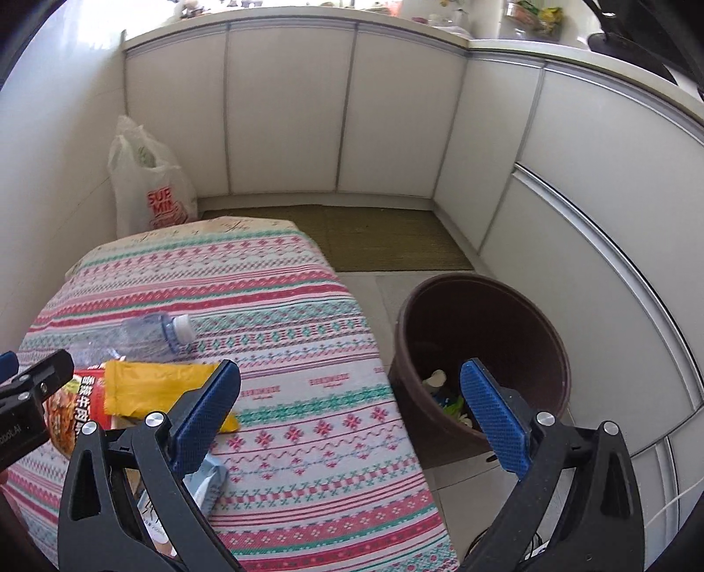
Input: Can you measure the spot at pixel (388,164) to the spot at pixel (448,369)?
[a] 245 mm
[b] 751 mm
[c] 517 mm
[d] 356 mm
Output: b
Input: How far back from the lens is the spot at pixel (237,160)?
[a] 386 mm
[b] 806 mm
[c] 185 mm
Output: b
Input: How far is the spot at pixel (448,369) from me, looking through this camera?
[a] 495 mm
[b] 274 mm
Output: a
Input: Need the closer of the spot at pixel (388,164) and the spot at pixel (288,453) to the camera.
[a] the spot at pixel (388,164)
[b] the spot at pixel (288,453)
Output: b
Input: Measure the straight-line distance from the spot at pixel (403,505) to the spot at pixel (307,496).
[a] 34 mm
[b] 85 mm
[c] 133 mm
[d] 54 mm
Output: b
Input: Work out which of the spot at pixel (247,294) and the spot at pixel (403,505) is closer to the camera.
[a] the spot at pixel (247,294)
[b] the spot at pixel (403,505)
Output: b
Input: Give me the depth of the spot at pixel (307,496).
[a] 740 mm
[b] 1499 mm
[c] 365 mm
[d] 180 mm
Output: d
